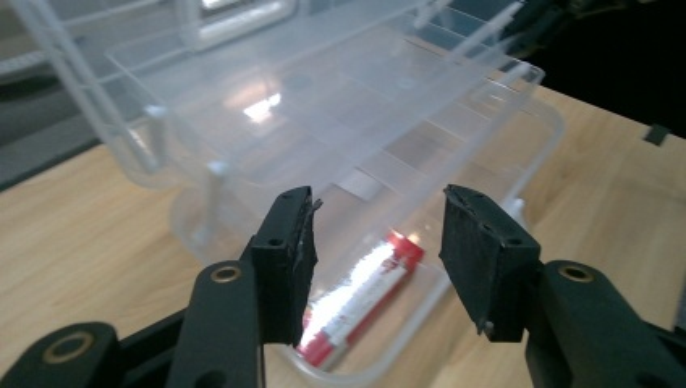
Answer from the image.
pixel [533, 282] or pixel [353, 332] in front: pixel [533, 282]
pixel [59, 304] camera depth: 0.31 meters
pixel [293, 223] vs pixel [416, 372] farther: pixel [416, 372]
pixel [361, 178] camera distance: 0.41 meters
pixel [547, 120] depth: 0.34 meters
